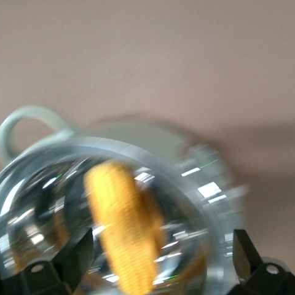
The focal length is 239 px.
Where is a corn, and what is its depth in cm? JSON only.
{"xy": [121, 237], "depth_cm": 21.1}
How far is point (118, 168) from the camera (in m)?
0.208
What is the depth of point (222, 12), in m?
0.273
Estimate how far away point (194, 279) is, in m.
0.220
